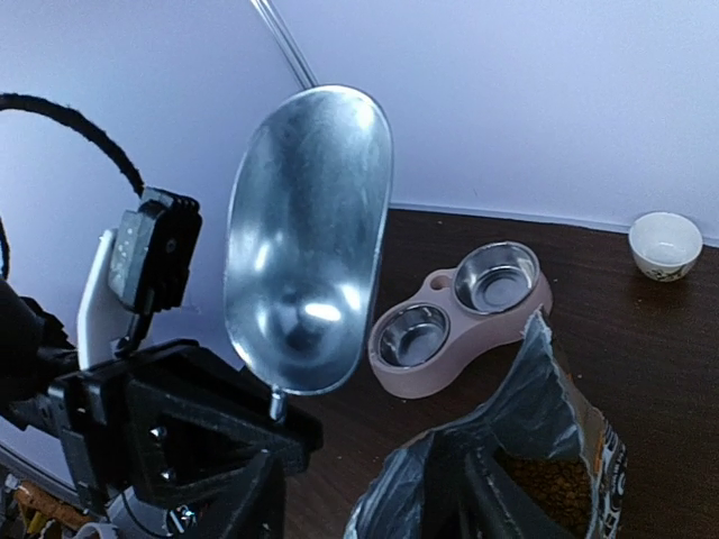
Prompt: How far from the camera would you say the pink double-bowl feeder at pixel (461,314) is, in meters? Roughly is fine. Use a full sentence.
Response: Looking through the camera, the pink double-bowl feeder at pixel (461,314) is about 0.54 meters away.

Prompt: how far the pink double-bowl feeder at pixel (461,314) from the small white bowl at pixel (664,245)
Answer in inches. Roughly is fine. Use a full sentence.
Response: As the crow flies, the pink double-bowl feeder at pixel (461,314) to the small white bowl at pixel (664,245) is 14 inches.

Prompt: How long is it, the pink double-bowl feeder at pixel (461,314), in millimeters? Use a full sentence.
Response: The object referred to as the pink double-bowl feeder at pixel (461,314) is roughly 291 millimeters long.

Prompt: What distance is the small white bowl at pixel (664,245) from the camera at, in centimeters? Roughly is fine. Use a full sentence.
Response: The camera sees the small white bowl at pixel (664,245) at a depth of 47 centimeters.

